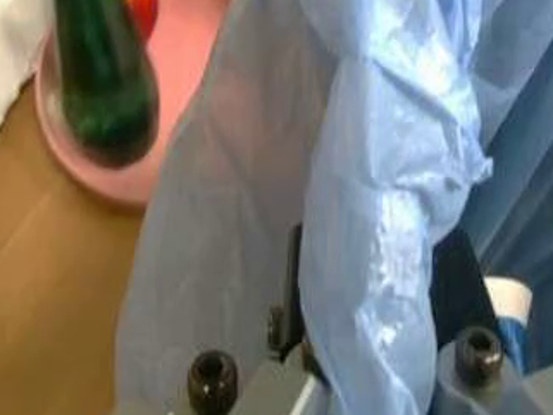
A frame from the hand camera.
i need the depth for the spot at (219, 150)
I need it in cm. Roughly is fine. 15 cm.
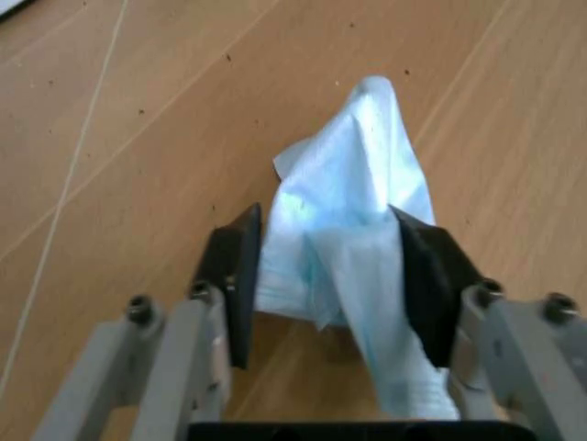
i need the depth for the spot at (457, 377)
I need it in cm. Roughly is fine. 9 cm.
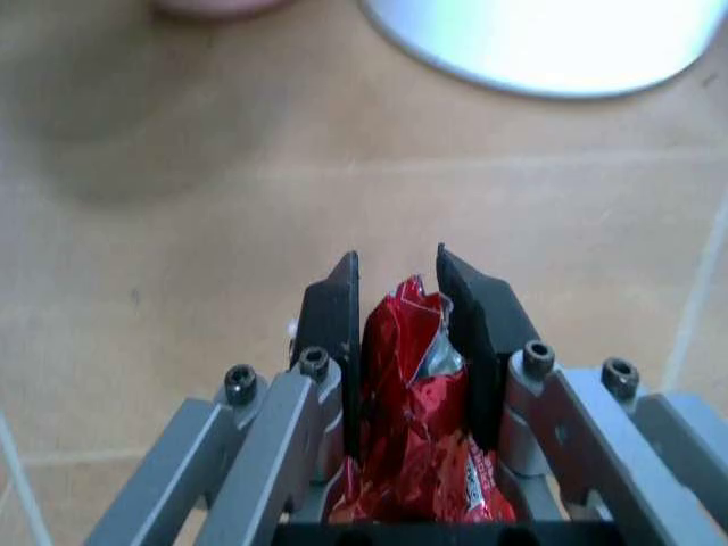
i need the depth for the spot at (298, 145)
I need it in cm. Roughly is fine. 29 cm.
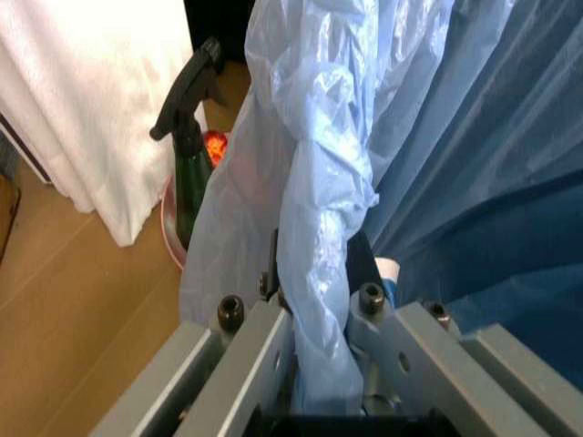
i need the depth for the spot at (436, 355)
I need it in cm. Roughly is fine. 7 cm.
